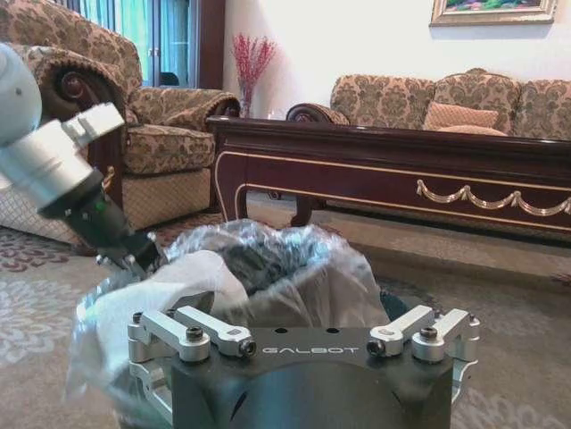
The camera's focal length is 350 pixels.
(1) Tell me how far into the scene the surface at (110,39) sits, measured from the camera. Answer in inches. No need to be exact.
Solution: About 74 in.
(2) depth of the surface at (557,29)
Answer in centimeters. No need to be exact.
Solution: About 239 cm.
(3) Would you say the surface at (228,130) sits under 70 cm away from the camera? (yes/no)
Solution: No.
